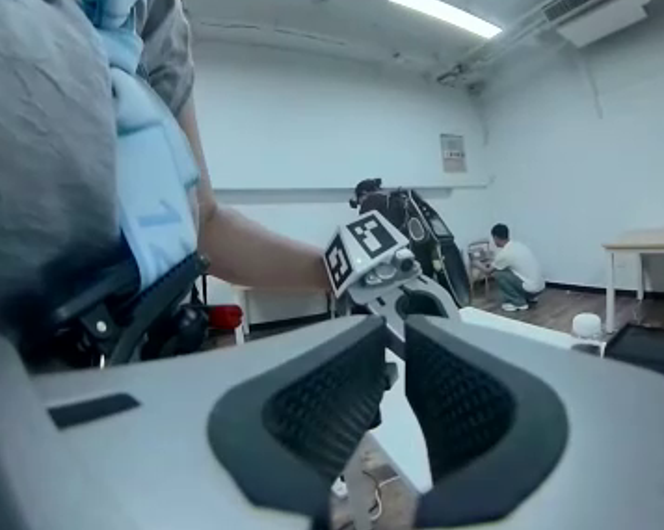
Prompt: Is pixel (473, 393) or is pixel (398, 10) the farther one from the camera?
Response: pixel (398, 10)

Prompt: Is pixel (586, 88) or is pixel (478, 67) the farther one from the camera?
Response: pixel (478, 67)

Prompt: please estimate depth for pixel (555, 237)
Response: 9.3 feet

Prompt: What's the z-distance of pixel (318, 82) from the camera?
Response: 9.5 feet

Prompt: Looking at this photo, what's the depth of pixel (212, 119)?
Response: 8.9 feet

